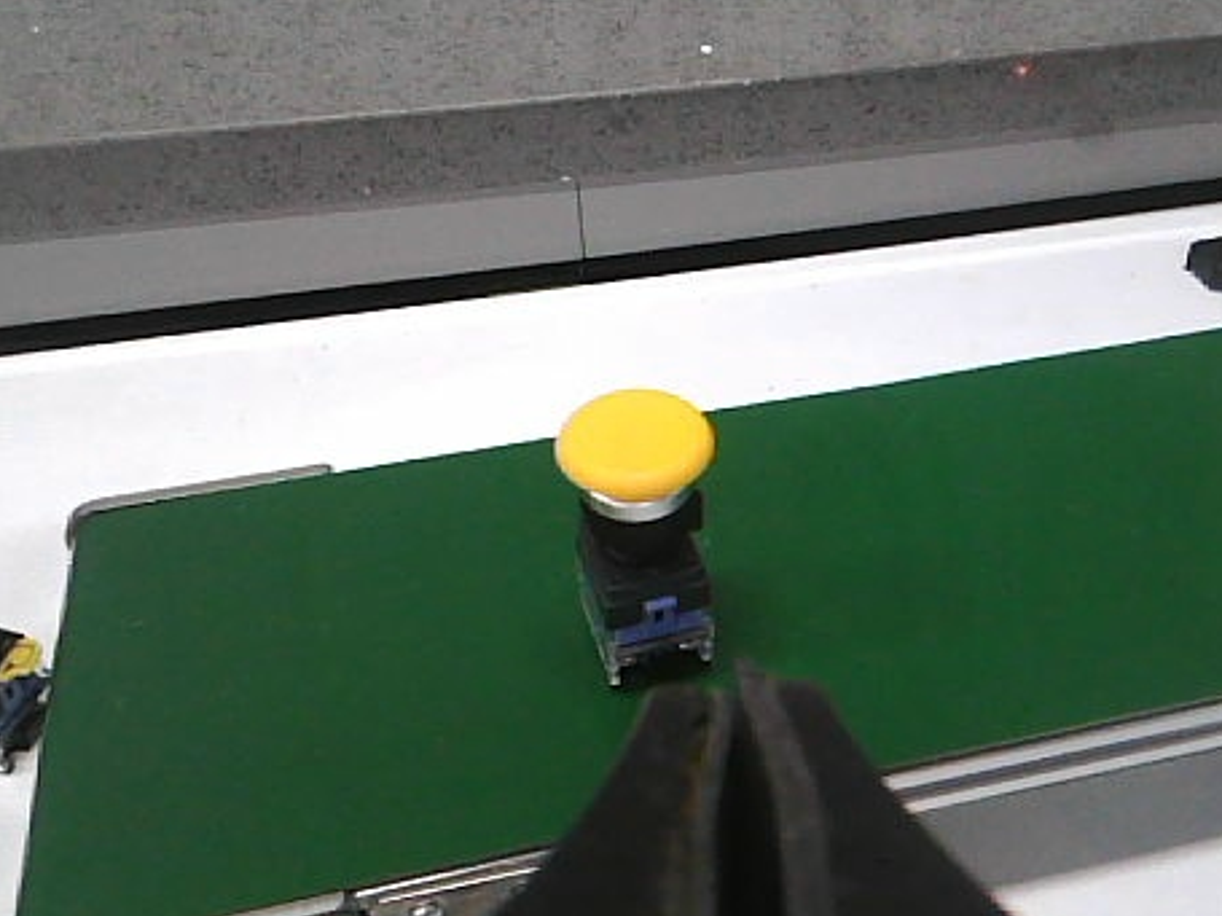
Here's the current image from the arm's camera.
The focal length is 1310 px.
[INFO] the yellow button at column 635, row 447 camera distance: 12.3 inches.
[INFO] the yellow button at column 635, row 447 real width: 1.5 inches.
